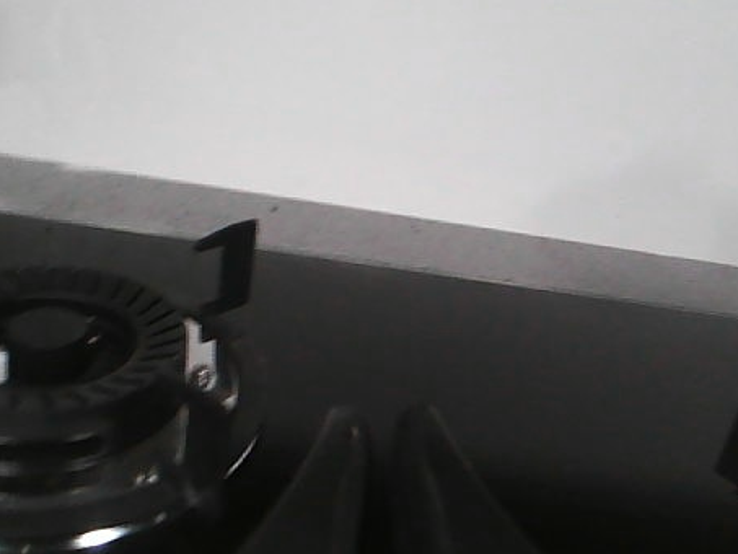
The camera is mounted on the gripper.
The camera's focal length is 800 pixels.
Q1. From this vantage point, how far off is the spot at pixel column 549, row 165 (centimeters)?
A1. 57.8 cm.

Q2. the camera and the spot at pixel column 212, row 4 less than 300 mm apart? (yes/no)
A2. No.

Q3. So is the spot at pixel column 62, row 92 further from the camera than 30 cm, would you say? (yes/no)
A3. Yes.

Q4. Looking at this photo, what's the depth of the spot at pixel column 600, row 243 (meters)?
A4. 0.612 m.

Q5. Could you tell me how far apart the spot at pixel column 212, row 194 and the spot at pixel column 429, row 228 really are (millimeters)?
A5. 155 mm.

